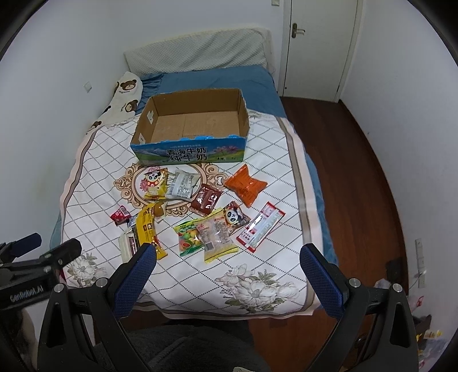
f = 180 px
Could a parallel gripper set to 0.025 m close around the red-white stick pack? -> Nope.
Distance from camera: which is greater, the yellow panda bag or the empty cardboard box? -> The empty cardboard box.
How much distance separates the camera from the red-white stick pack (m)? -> About 0.477 m.
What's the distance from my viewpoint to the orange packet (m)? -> About 0.533 m.
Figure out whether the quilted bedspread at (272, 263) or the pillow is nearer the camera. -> The quilted bedspread.
